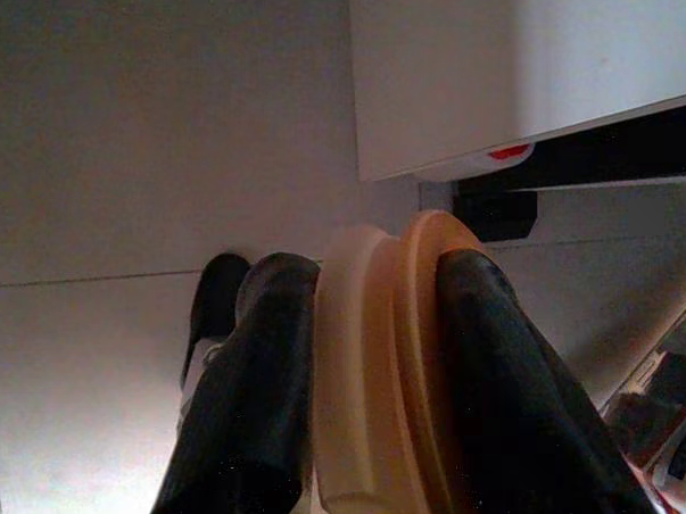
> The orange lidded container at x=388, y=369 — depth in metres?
Approx. 0.071 m.
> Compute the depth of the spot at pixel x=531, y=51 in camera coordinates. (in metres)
Approx. 0.268 m.
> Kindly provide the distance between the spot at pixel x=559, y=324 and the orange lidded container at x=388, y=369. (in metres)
Approx. 0.732 m.
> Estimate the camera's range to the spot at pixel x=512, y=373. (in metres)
Approx. 0.061 m.
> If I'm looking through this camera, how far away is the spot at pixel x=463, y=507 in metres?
Approx. 0.063 m.
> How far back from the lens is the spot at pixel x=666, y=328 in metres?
Approx. 0.764 m.
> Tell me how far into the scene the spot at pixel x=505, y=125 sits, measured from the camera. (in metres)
Approx. 0.296 m.
